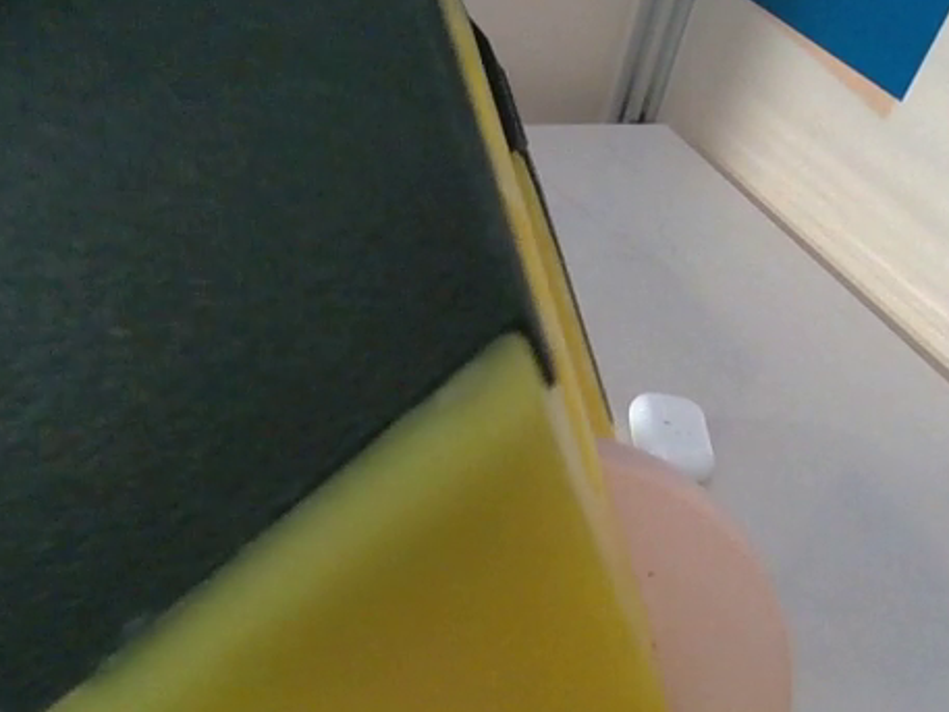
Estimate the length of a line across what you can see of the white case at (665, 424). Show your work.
True span ≈ 5.3 cm
Edge pixels: (629, 404), (712, 451)
Span in the image = √((712 − 629)² + (451 − 404)²) = 95 px
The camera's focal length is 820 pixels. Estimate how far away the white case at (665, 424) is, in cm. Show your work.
Distance from the camera = focal length × true span / span in the image = 820 × 5.3 / 95 = 45.7 cm
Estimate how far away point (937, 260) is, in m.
0.59
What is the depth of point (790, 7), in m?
0.65
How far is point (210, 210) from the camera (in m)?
0.04
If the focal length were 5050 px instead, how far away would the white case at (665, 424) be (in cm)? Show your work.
Distance from the camera = focal length × true span / span in the image = 5050 × 5.3 / 95 = 281.7 cm
